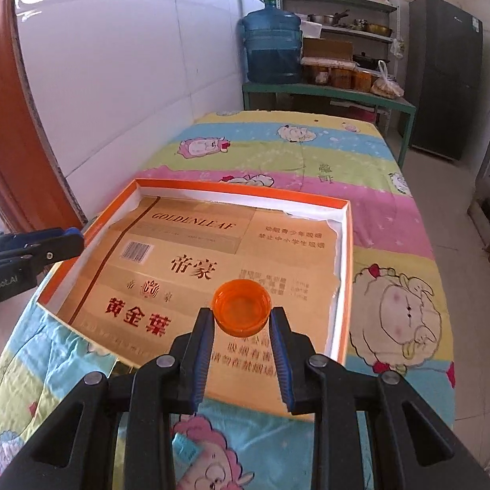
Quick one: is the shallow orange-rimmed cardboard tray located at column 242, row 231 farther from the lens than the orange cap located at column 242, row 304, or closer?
farther

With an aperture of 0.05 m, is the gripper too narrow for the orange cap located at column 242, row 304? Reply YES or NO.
NO

